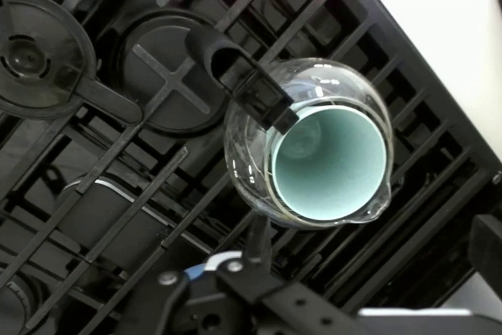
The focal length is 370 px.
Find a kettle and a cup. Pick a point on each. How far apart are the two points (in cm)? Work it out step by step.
Kettle: at (243, 148), depth ≈ 31.1 cm
Cup: at (330, 162), depth ≈ 32.0 cm
Difference in the image plane ≈ 7.4 cm
Depth difference = 32.0 - 31.1 = 0.9 cm
Distance = sqrt(difference in the image plane^2 + depth difference^2) = sqrt(7.4^2 + 0.9^2) = 7.5 cm
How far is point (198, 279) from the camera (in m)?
0.12
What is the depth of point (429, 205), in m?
0.49
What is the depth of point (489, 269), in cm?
14.5
